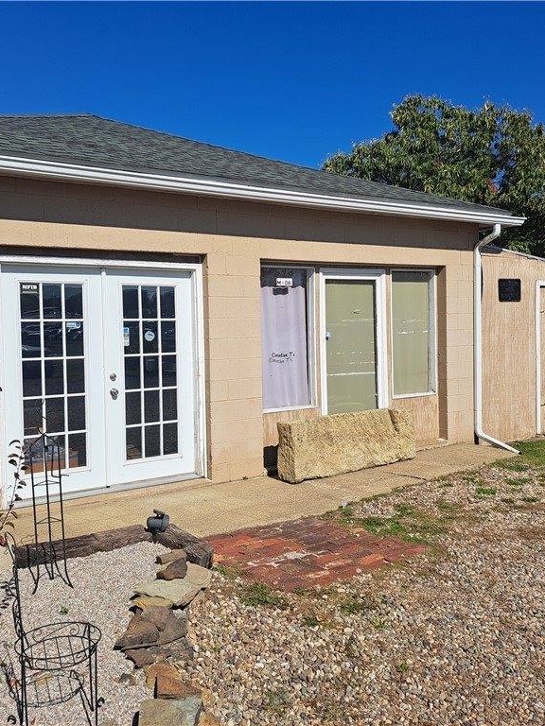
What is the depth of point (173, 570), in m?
4.002
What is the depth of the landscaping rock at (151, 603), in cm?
372.5
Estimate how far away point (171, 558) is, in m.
4.232
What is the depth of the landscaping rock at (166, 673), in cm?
281.0
